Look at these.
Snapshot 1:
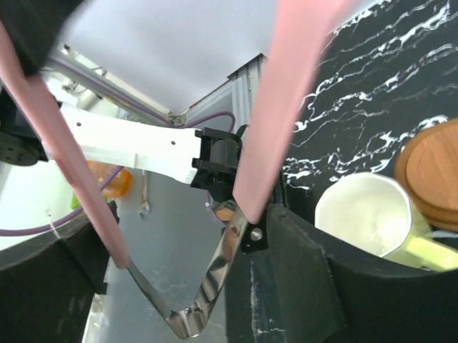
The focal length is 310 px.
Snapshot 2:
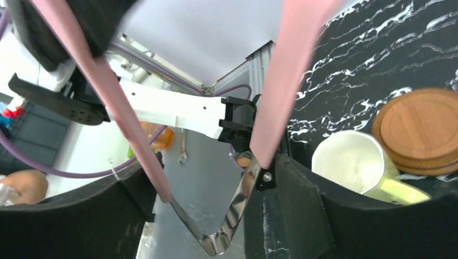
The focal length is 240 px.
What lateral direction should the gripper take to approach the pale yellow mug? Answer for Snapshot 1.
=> right
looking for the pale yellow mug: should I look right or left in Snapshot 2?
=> right
